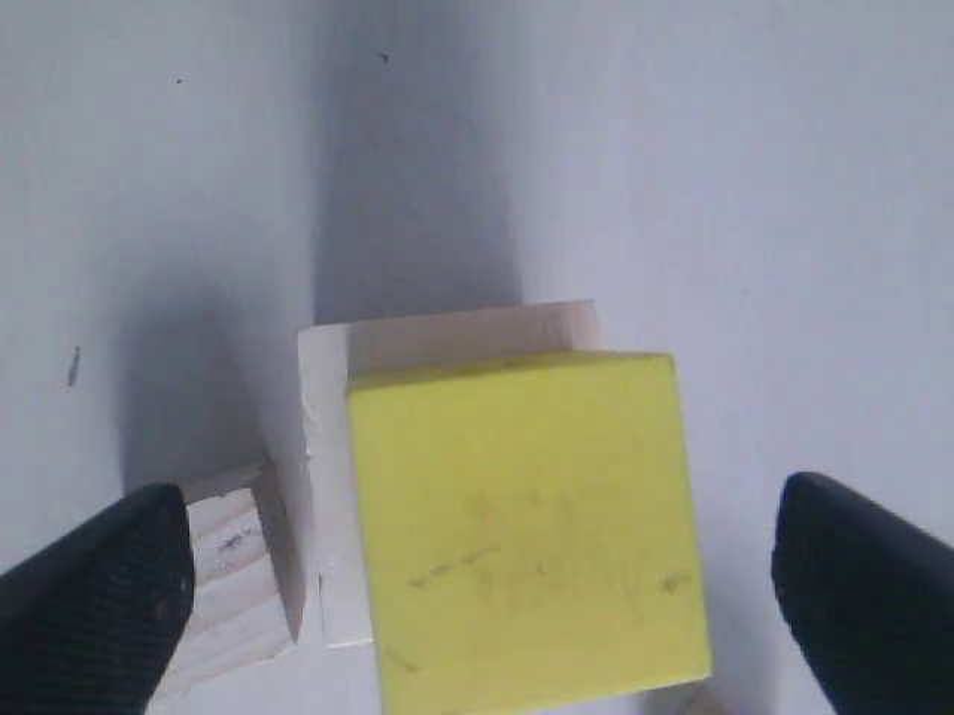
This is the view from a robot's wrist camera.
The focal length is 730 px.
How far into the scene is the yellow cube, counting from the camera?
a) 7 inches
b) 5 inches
b
